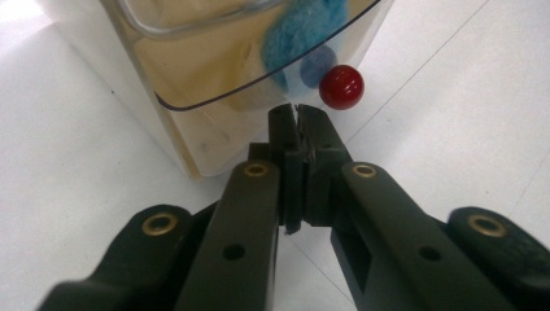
Operator: What is the depth value of the spot at pixel (302, 16)?
Options: 7cm | 10cm
Robot: 10cm
Operator: How much distance lies between the spot at pixel (73, 219) and the spot at pixel (279, 281), point to point?
Options: 7cm | 10cm
Robot: 10cm
Operator: Along the viewing direction, how far away is the red knob seen at (341, 86)?
Options: 7cm | 11cm
Robot: 11cm
Operator: the spot at pixel (279, 281) further than 7.3cm from cam
Options: No | Yes
Robot: Yes
Operator: distance from camera to the spot at pixel (394, 200)?
Options: 7cm | 11cm
Robot: 7cm
Operator: What's the depth of the spot at pixel (148, 144) in this frame?
Options: 8cm | 15cm | 5cm
Robot: 15cm
Operator: How much distance separates the camera from the spot at pixel (407, 163)?
Options: 5cm | 11cm | 7cm | 16cm
Robot: 16cm
